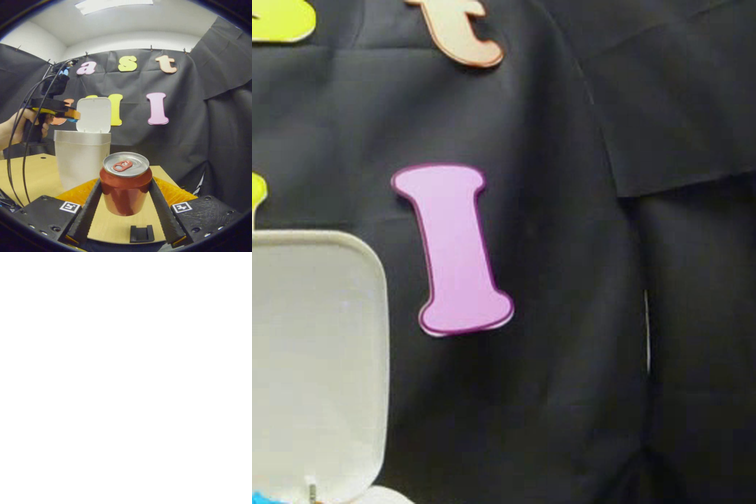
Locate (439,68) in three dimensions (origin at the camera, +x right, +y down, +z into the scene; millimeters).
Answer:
(-83, -385, 816)

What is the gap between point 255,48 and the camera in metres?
0.648

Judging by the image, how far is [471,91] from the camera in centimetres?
83.5

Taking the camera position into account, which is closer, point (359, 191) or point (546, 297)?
point (359, 191)

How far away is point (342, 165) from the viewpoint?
2.204ft

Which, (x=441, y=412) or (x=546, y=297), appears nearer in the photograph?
(x=441, y=412)

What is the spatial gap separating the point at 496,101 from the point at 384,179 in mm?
304

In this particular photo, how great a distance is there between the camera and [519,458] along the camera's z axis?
0.724 metres

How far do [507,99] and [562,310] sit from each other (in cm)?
44.0

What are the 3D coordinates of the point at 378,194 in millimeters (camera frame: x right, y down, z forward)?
(-184, -98, 677)

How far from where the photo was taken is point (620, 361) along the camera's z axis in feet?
2.729

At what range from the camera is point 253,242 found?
0.207 metres

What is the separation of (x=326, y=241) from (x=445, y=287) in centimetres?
44.8

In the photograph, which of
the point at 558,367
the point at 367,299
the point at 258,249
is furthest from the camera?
the point at 558,367

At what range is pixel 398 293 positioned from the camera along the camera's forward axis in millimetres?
641

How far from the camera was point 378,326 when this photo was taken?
248mm

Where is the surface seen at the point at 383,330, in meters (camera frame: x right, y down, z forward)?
(-0.067, 0.050, 0.251)

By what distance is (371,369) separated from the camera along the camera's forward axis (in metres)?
0.244

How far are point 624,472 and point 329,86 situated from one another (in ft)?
3.152

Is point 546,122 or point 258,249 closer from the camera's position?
point 258,249

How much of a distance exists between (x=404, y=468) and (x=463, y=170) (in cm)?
53.3

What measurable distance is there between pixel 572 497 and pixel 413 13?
108.0cm

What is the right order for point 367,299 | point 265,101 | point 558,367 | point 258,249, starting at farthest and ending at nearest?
1. point 558,367
2. point 265,101
3. point 367,299
4. point 258,249
